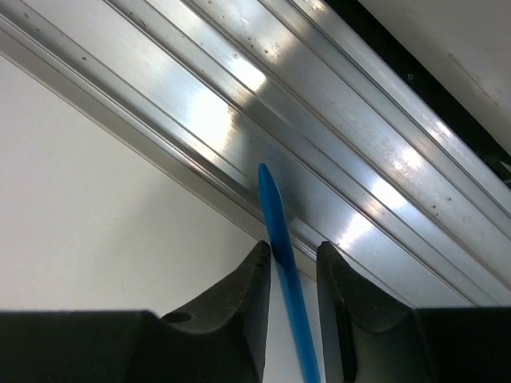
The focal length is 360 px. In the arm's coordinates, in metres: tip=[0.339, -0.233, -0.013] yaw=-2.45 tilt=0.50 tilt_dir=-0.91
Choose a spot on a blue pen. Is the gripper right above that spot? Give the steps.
Blue pen: at (272, 205)
Where the gripper would land: (293, 250)
Offset right in the picture ≈ -0.008 m
Offset up in the picture ≈ 0.021 m
Picture right, in the arm's axes = (cos(yaw), sin(yaw)) = (cos(-2.45), sin(-2.45)) = (-0.770, -0.638)
Picture up, in the arm's axes = (-sin(yaw), cos(yaw)) = (0.638, -0.770)
Move = offset right · picture right + offset up · picture up = -0.008 · (-0.770, -0.638) + 0.021 · (0.638, -0.770) = (0.020, -0.011) m
Target = tip + move = (0.339, -0.233) + (0.020, -0.011) = (0.359, -0.244) m
Distance to move = √(0.020² + (-0.011)²) = 0.023 m
Lined up (within 0.02 m)? 0.023 ≥ 0.02, so no
